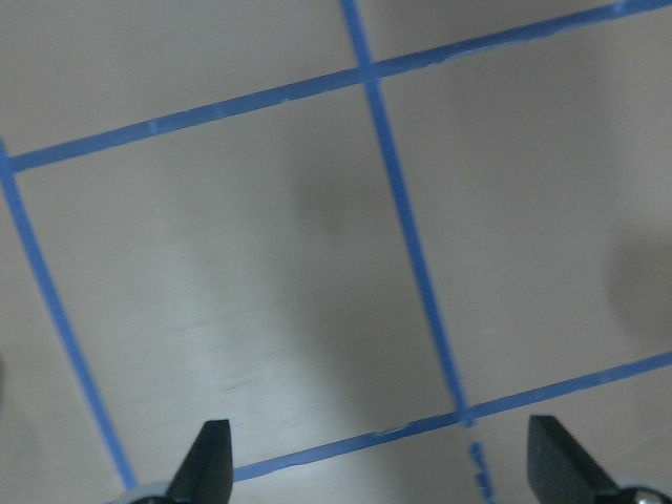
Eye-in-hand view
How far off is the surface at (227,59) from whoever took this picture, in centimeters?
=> 30.6 centimeters
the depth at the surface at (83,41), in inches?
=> 11.8 inches
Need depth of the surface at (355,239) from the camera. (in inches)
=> 13.2 inches
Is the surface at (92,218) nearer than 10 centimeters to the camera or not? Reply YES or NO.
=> NO
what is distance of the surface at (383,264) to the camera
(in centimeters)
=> 33.8 centimeters
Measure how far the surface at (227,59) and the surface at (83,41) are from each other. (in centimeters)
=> 8.8 centimeters
